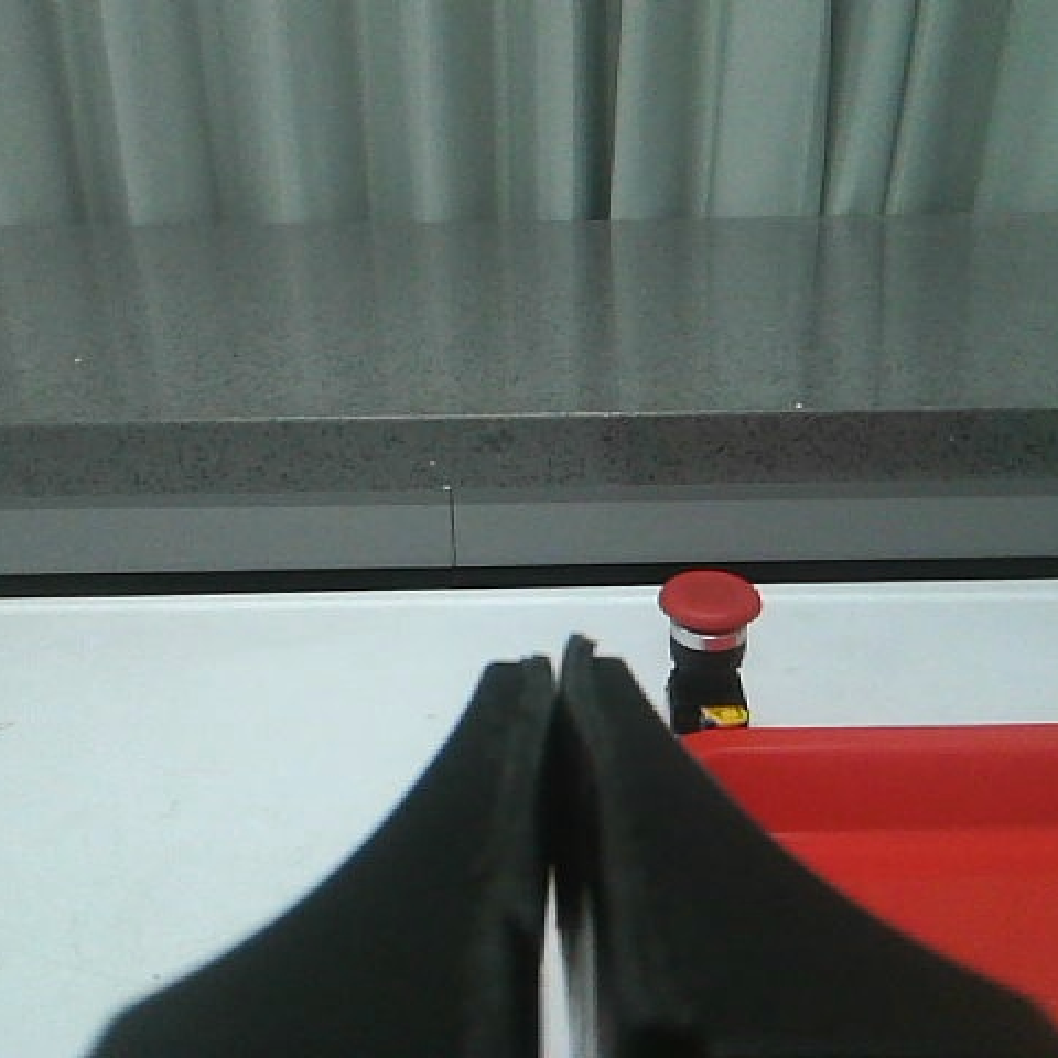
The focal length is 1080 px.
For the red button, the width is 36 millimetres.
